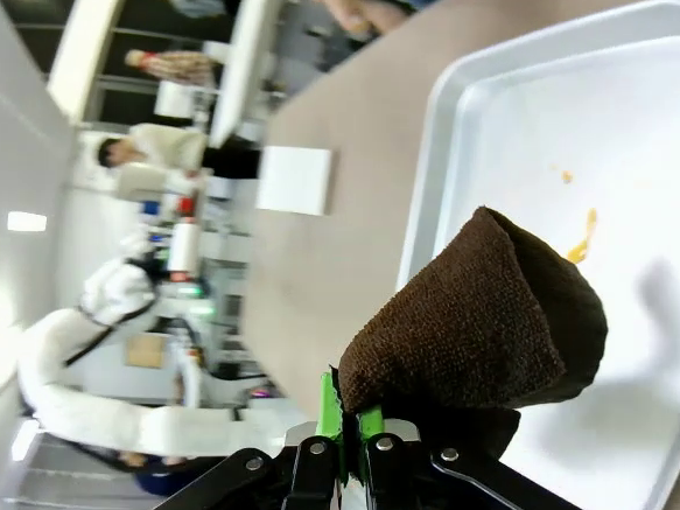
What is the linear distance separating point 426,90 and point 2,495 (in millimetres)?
4364

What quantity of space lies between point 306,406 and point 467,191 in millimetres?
445

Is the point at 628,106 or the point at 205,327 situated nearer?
the point at 628,106

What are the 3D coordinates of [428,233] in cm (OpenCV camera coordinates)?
(8.5, -2.1, 40.6)

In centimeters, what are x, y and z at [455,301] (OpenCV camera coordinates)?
(3.4, 1.3, 12.1)

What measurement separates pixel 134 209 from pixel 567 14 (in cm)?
604.7

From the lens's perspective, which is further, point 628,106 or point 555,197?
point 555,197

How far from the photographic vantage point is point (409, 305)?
12.7cm

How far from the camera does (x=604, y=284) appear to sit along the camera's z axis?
241 millimetres

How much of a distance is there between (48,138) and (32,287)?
168.6 cm

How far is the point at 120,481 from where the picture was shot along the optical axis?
3.59 meters

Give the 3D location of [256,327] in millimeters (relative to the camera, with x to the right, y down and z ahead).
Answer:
(-195, 167, 969)

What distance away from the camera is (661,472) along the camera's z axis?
174mm

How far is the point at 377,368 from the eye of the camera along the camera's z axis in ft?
0.39

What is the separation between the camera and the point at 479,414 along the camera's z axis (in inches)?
4.69

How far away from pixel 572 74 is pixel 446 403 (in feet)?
0.94

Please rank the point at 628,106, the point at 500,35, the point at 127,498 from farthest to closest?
the point at 127,498 → the point at 500,35 → the point at 628,106

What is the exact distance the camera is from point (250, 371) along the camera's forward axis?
2362 millimetres

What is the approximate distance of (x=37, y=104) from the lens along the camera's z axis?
3291 millimetres

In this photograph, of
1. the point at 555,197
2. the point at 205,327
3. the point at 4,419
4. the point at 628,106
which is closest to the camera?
the point at 628,106

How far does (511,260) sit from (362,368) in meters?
0.05

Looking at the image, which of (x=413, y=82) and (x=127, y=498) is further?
(x=127, y=498)

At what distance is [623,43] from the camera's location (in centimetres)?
22.8
